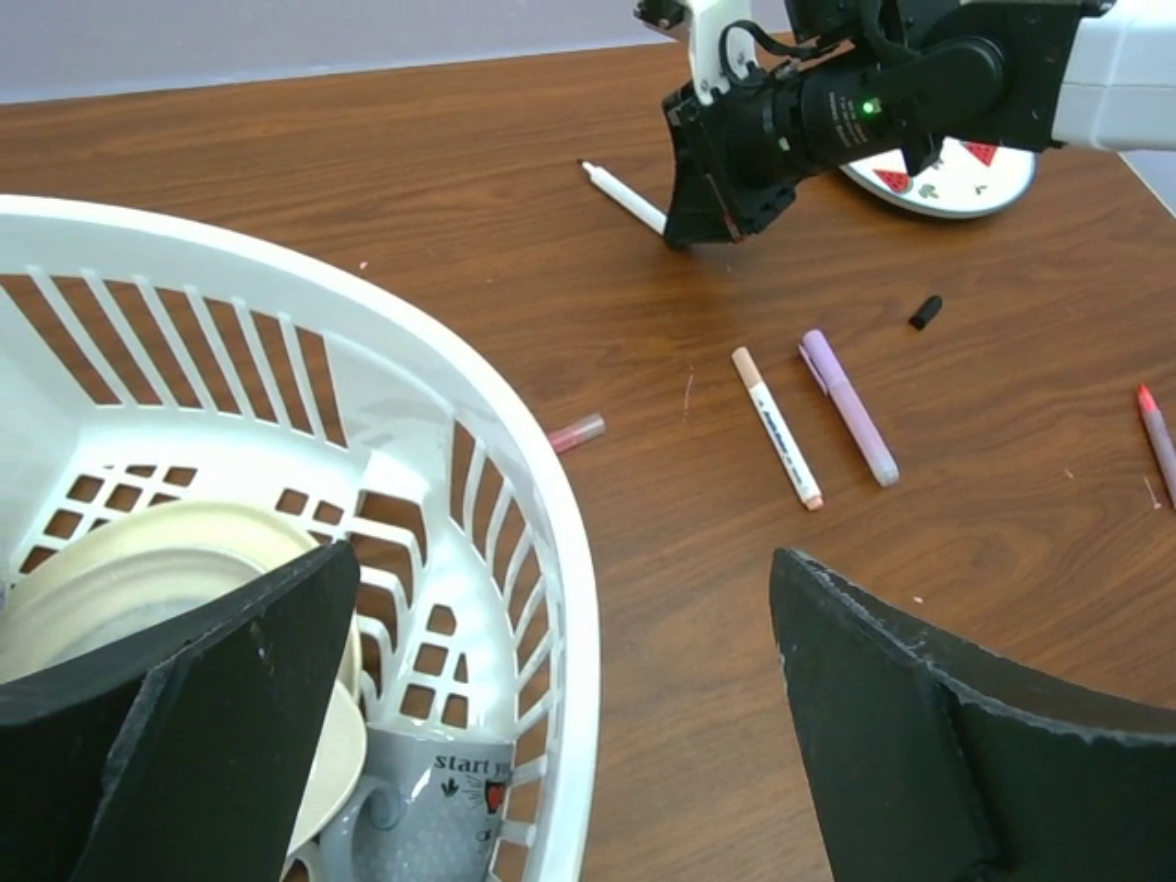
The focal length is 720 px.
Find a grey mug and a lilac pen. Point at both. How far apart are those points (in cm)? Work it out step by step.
Grey mug: at (432, 809), depth ~ 28.5 cm
Lilac pen: at (846, 407), depth ~ 47.7 cm
Difference in the image plane ~ 28.8 cm
Depth difference = 47.7 - 28.5 = 19.2 cm
Distance = sqrt(difference in the image plane**2 + depth difference**2) = sqrt(28.8**2 + 19.2**2) = 34.6 cm
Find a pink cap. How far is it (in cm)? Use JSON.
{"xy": [574, 436], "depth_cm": 45.0}
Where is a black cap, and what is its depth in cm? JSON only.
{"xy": [923, 309], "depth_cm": 54.1}
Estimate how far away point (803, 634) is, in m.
0.12
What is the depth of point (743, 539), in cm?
44.0
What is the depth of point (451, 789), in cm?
28.9
